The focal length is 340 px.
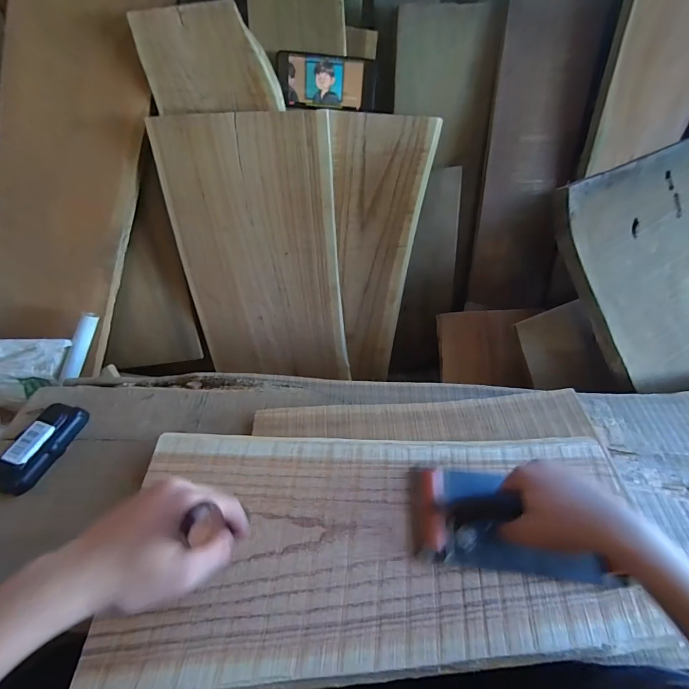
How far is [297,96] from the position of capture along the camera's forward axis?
573mm

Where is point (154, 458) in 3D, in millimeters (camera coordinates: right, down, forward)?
(-223, 134, 403)

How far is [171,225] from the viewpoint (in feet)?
2.000

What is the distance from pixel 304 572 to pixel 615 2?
0.917m

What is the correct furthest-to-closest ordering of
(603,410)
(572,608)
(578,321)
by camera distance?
1. (578,321)
2. (603,410)
3. (572,608)

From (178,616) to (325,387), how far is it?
0.987ft

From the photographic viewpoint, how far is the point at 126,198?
594mm

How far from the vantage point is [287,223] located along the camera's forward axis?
605mm

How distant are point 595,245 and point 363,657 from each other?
1.957 ft

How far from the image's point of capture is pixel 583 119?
624 millimetres

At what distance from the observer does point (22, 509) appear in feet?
1.283

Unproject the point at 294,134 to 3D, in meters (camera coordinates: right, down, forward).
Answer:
(-0.080, -0.335, 0.549)

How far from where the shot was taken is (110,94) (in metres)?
0.568

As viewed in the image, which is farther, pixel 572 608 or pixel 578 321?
pixel 578 321

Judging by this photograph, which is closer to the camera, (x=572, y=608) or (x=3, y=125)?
(x=572, y=608)

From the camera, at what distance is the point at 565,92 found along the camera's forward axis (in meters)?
0.597

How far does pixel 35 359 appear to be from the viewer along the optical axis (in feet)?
1.717

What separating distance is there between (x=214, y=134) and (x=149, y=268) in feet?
0.907

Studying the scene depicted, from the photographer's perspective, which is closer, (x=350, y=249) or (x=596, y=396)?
(x=596, y=396)

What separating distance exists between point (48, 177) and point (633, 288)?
38.16 inches

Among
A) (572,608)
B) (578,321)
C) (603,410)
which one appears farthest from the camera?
(578,321)

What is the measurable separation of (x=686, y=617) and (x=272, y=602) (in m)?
0.331

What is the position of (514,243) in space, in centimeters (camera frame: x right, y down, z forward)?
(35.2, -20.9, 71.1)
